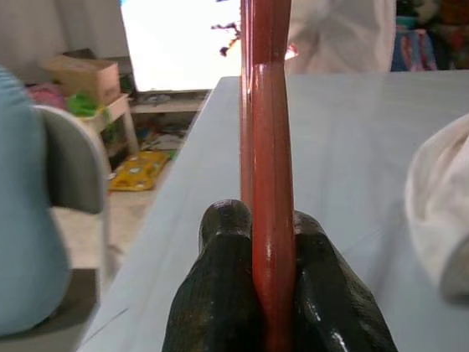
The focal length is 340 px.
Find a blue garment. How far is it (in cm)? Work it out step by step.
Pixel: (18, 257)
Endpoints: (19, 84), (19, 331)
Size in pixels = 331 - 84 = 247 px
Actual size ~ 43.5 cm
Depth = focal length * actual size / size in pixels = 340 * 43.5 / 247 = 59.9 cm
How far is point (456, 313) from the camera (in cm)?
21.3
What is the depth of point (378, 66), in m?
1.041
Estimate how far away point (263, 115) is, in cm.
7.6
